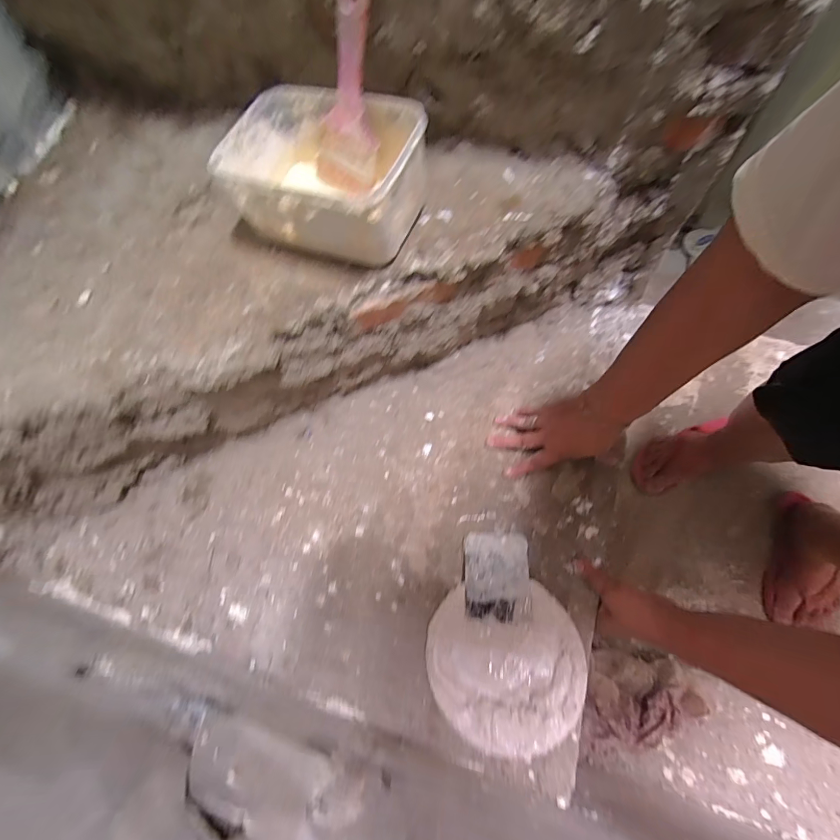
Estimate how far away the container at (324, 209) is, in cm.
40.2
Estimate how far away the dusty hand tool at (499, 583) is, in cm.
47.7
